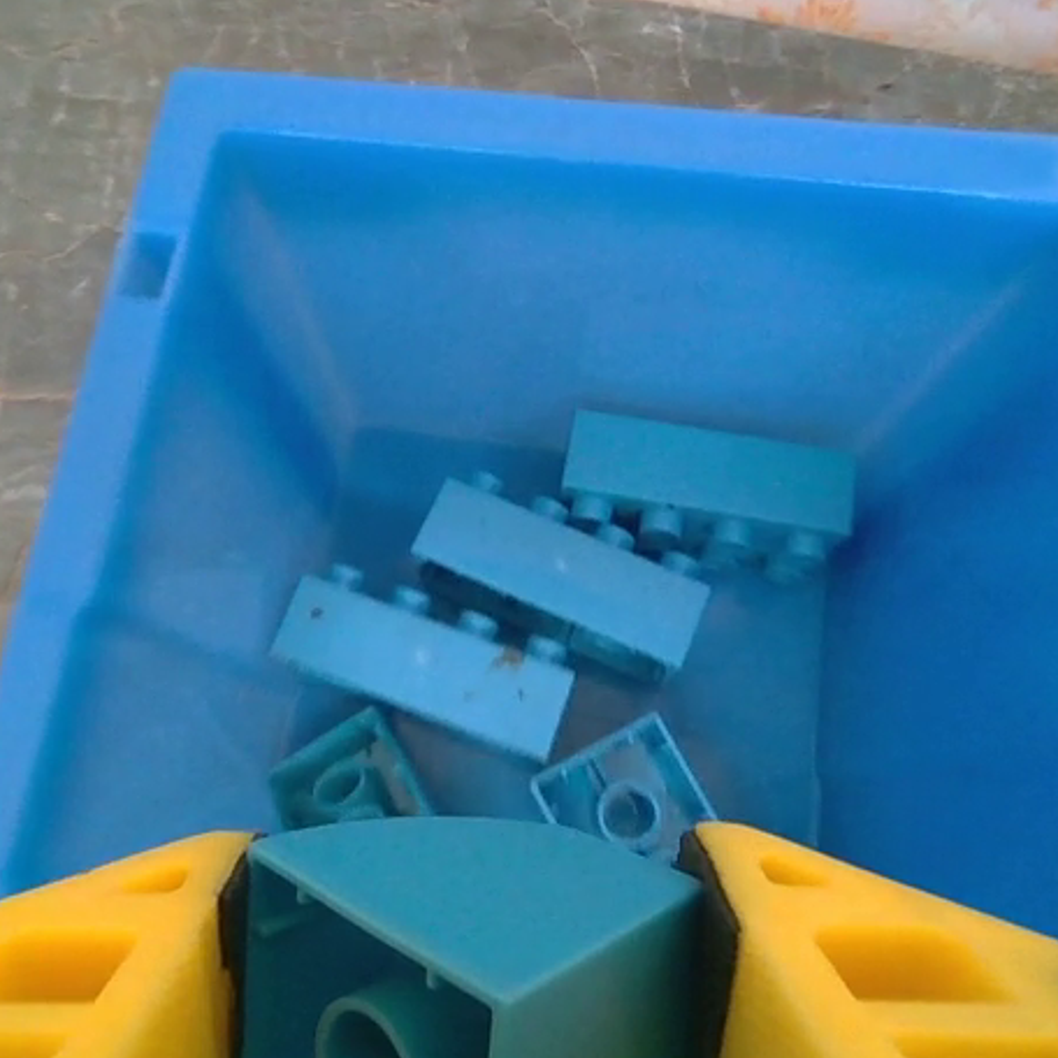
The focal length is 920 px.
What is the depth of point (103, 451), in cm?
13.0
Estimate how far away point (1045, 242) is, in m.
0.134
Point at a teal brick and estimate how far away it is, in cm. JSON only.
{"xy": [490, 954], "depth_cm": 6.7}
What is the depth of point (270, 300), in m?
0.172
